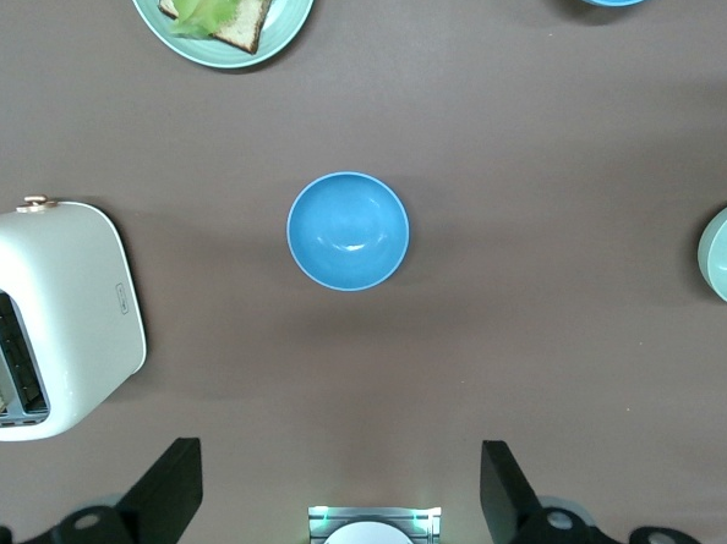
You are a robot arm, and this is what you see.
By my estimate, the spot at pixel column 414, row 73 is fifty-one centimetres from the camera.
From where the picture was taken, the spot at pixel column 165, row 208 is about fifty-seven centimetres away.
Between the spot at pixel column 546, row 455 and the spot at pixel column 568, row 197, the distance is thirty-six centimetres.
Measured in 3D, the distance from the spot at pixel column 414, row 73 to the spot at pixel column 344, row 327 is thirty-one centimetres.
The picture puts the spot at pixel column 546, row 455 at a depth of sixty-five centimetres.
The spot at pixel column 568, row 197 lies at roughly fifty-four centimetres from the camera.
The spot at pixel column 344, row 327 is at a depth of sixty-one centimetres.
